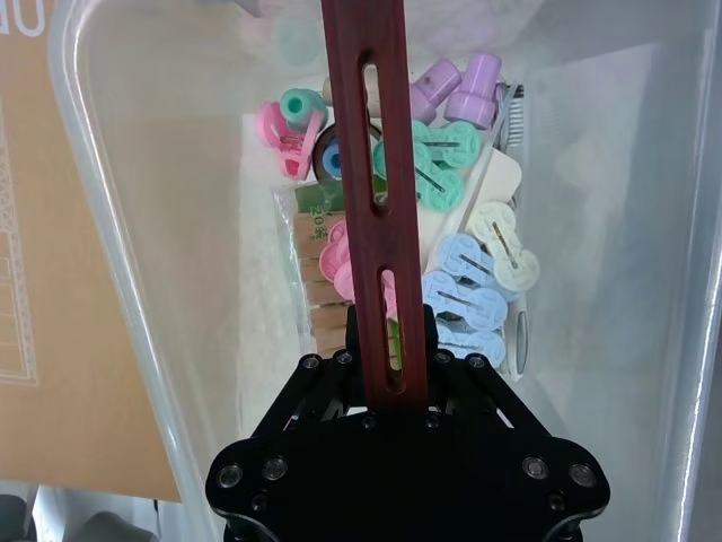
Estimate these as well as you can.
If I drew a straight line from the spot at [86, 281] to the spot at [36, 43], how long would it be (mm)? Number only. 219
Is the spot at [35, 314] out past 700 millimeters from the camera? no
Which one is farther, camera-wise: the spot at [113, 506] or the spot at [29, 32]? spot at [113, 506]
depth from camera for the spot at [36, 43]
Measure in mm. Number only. 385
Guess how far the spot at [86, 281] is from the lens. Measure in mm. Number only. 447
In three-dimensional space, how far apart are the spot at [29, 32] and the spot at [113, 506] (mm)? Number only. 575
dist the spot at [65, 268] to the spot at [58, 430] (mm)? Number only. 197
